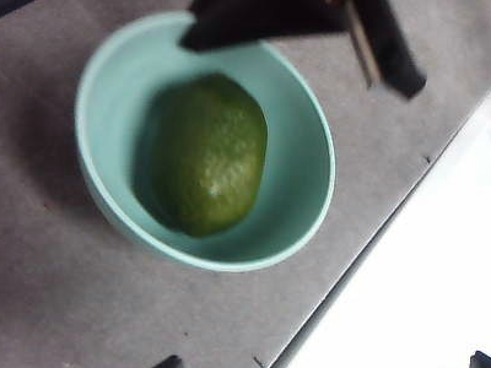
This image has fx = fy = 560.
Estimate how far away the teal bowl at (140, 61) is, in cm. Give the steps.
True size ≈ 13.0 cm
Opposite edges: (78, 95), (330, 195)
Apparent size = sqrt((330 - 78)^2 + (195 - 95)^2) = 271 px
Depth = focal length * true size / apparent size = 560 * 13.0 / 271 = 26.9 cm
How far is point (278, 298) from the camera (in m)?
0.34
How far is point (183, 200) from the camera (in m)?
0.28
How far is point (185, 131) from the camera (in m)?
0.28
